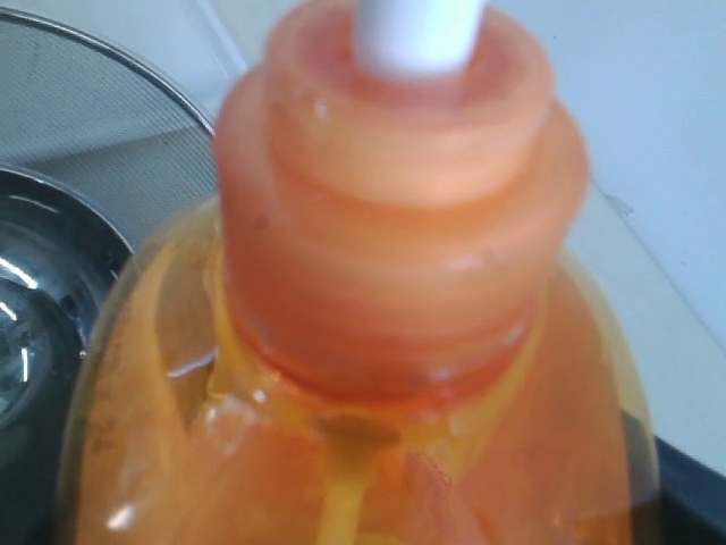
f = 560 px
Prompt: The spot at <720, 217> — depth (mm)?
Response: 373

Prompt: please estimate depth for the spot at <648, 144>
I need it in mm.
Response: 395

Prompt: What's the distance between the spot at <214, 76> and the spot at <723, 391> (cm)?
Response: 39.2

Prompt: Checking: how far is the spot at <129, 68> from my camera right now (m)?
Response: 0.234

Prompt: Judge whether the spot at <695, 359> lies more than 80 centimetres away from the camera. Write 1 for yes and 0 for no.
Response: 0

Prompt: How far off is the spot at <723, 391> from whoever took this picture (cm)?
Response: 38.0

